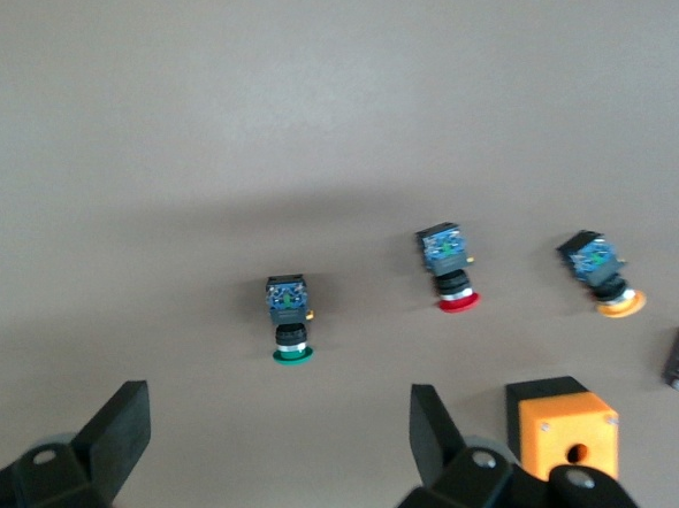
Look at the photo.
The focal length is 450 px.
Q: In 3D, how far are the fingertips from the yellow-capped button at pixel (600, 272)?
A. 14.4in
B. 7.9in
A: A
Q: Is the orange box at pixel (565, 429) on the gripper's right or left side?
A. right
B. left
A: A
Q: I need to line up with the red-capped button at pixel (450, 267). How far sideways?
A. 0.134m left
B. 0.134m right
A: B
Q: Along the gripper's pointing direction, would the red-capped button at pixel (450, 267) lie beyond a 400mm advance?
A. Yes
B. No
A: B
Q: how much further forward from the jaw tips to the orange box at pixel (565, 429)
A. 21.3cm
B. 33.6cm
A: A
